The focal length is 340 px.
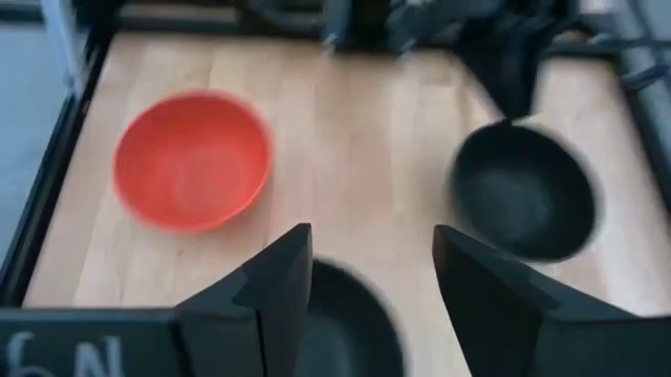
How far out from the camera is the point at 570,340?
54 millimetres

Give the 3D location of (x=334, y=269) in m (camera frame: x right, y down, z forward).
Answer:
(0.000, 0.063, 0.257)

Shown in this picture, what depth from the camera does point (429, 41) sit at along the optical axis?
0.49 metres

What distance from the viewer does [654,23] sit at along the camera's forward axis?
52.4 cm

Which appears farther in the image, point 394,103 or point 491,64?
point 394,103

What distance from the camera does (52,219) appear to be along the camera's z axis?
357 mm

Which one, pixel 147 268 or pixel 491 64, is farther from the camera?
pixel 147 268

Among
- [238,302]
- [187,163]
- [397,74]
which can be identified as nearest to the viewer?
[238,302]

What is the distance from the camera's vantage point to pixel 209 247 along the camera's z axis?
0.36 m

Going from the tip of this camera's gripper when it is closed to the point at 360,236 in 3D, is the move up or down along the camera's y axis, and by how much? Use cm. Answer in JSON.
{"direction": "down", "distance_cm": 3.6}

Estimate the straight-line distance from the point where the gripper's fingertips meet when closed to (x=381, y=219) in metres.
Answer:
0.28

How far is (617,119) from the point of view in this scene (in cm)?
46.4

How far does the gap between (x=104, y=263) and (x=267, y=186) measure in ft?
0.60

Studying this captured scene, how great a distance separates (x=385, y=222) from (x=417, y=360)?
14.4cm

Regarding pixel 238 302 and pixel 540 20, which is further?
pixel 540 20

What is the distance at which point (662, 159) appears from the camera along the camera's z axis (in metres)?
0.43

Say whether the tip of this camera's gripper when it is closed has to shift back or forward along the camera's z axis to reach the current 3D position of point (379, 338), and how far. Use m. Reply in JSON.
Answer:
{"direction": "forward", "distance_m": 0.157}

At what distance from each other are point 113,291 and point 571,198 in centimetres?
48.6

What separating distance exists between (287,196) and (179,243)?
125 millimetres

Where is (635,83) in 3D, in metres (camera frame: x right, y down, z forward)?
(0.420, -0.145, 0.466)

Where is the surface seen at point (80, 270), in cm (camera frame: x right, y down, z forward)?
(-25.9, 8.5, 34.0)

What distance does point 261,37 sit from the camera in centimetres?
46.8

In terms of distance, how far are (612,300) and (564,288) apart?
0.42 meters

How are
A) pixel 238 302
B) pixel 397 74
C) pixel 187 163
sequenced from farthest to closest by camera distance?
pixel 397 74 → pixel 187 163 → pixel 238 302

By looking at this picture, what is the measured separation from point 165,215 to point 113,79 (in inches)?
8.72

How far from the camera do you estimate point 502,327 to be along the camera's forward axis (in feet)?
0.23

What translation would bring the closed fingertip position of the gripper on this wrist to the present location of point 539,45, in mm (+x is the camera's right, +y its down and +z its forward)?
(143, -125, 141)
